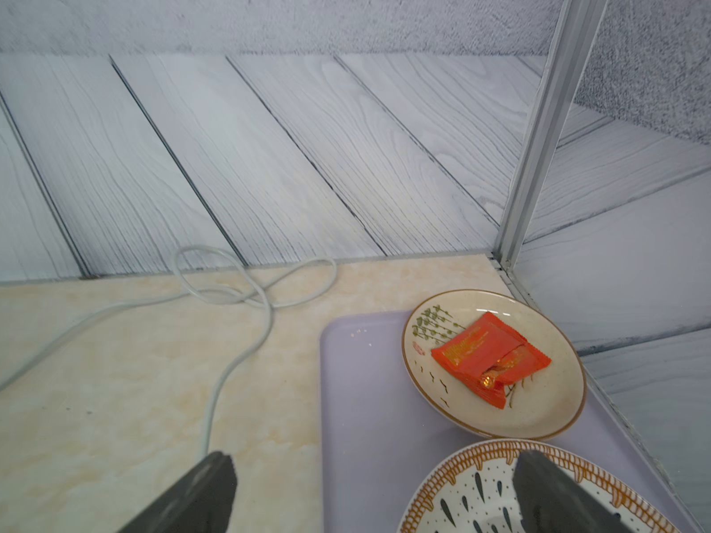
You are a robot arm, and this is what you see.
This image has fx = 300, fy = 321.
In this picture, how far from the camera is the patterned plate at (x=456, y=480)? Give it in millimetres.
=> 204 mm from the camera.
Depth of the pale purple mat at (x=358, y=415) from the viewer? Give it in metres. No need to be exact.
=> Around 0.27 m.
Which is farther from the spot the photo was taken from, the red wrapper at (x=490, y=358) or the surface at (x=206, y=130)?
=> The surface at (x=206, y=130) is the more distant one.
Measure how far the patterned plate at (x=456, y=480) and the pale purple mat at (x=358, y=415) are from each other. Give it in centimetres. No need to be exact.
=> About 10 cm.
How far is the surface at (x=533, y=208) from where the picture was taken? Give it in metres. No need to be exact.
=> Its depth is about 0.41 m.
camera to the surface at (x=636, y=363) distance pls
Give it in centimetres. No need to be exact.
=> That's 29 cm.
